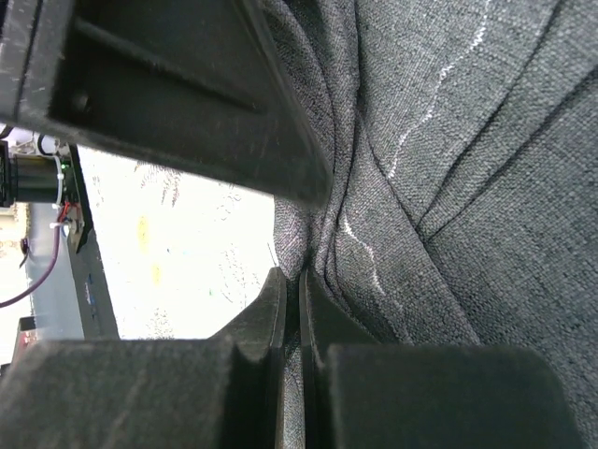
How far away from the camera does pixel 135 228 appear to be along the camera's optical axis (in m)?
0.315

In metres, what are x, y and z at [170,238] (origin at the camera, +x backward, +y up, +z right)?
(-0.264, -0.007, -0.093)

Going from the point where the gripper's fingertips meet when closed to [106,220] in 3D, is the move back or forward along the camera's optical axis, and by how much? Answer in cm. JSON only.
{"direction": "forward", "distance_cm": 22.8}

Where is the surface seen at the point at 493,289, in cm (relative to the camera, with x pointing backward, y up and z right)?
(-10.3, -1.7, 5.5)

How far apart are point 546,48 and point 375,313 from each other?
9.2cm

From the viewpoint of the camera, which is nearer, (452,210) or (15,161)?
(452,210)

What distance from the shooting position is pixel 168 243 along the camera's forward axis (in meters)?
0.267

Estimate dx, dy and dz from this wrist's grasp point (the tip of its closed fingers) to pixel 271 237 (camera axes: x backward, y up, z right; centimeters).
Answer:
(-3.1, 1.5, -1.2)

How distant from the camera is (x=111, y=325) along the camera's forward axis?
14.66 inches

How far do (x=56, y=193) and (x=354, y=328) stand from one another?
50.8 centimetres

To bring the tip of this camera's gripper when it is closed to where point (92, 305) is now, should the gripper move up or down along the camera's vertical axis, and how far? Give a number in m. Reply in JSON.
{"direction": "down", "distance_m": 0.069}

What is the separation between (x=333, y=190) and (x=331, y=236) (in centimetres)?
1.7

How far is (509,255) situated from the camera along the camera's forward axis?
3.94 inches

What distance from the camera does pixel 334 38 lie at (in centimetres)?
13.0

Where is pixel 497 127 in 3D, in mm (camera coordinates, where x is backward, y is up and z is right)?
(-102, 28, 55)

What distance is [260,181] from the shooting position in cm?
10.8

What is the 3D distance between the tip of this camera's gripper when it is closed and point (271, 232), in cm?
3.7

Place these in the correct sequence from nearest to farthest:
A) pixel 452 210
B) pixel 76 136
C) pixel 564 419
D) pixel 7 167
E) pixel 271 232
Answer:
pixel 564 419 → pixel 76 136 → pixel 452 210 → pixel 271 232 → pixel 7 167

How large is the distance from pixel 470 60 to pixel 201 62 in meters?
0.078

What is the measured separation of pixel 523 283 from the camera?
98mm

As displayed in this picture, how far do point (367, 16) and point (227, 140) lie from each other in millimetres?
77

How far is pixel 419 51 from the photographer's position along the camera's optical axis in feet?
0.393

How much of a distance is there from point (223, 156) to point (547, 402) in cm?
8.9

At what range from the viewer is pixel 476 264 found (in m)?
0.106

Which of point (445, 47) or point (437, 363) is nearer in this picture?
point (437, 363)

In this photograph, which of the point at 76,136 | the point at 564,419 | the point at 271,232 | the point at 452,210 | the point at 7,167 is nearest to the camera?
the point at 564,419

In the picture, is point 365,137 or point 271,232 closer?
point 365,137
